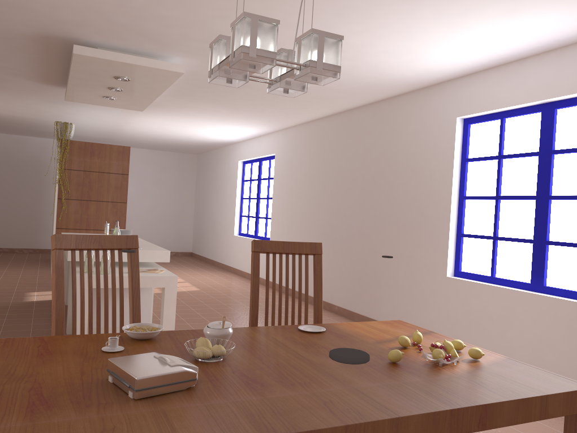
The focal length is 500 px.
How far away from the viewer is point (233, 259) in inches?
378

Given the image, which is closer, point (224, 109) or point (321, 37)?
point (321, 37)

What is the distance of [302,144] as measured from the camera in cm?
722

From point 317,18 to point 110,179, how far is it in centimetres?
460

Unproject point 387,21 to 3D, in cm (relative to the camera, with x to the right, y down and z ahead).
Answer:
(66, -129, 333)

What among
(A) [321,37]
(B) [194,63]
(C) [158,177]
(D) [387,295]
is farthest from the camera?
(C) [158,177]

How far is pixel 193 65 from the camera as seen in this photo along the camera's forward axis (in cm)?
463

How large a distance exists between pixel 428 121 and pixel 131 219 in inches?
337

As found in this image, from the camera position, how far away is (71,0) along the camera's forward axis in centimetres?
330

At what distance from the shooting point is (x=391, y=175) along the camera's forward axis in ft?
17.4

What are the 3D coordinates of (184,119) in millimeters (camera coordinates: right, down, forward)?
(-1555, -1449, 7514)

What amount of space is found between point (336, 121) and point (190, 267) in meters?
4.96

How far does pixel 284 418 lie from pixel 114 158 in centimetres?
653

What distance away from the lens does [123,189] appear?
7090 mm

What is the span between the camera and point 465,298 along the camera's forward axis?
4.30 meters

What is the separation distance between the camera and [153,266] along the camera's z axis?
4476 mm

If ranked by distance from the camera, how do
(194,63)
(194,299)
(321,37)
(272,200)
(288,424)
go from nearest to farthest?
1. (288,424)
2. (321,37)
3. (194,63)
4. (194,299)
5. (272,200)

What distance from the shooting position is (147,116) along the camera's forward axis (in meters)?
7.47

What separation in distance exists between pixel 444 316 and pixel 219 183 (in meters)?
6.93

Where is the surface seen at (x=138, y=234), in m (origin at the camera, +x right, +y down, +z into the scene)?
(-3.52, 0.41, 11.78)

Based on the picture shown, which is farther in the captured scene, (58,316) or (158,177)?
(158,177)

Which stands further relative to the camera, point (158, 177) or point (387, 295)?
point (158, 177)

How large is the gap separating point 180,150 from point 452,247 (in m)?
8.39
